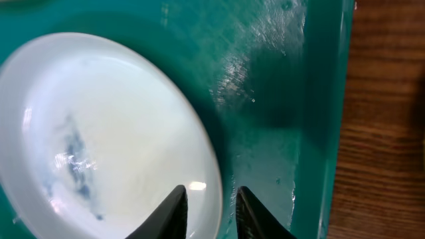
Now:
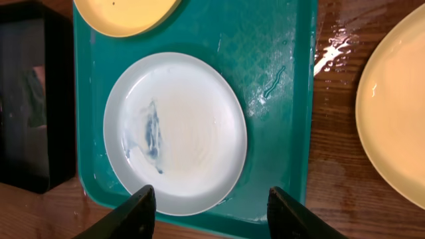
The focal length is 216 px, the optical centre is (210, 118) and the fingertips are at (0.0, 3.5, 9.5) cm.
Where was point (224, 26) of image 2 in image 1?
out of view
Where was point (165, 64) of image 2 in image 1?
[75, 51]
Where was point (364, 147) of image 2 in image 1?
out of view
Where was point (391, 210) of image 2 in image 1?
out of view
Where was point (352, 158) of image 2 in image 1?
[399, 210]
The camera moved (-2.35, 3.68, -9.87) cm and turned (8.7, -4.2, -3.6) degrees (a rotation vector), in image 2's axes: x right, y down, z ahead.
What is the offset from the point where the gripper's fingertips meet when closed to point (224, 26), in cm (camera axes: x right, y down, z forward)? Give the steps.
Same point in image 1: out of view, so can't triangulate
Depth ≈ 23.1 cm
Right of the camera = (x − centre x) × depth / focal length = (224 − 210) × 23.1 / 216 = 1.5 cm
Down from the camera = (y − centre y) × depth / focal length = (26 − 118) × 23.1 / 216 = -9.8 cm
Offset = (right, down, depth) − fingertips = (1.5, -9.8, 23.1) − (0.0, 3.5, 9.5) = (1.5, -13.3, 13.6) cm
Between the fingers? no
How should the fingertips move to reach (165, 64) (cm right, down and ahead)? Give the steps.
Same point in image 1: (75, 51)
Lens distortion: small
With the camera's turn undone = (75, 51) rotated by (-8.7, 4.2, 3.6) degrees = (103, 80)
Parallax in x = 103 − 165 = -62 px
Pixels from centre = 103 − 210 = -107 px
Depth = (focal length × move right − pixels from centre × move ahead) / parallax = (216 × (-2.35) − (-107) × (-9.87)) / (-62) = (-507.6 − 1056.09) / (-62) = -1563.69 / (-62) = 25.2 cm
Right of the camera = (x − centre x) × depth / focal length = (165 − 210) × 25.2 / 216 = -5.2 cm
Down from the camera = (y − centre y) × depth / focal length = (64 − 118) × 25.2 / 216 = -6.3 cm
Offset = (right, down, depth) − fingertips = (-5.2, -6.3, 25.2) − (0.0, 3.5, 9.5) = (-5.2, -9.8, 15.7) cm
Between the fingers? no
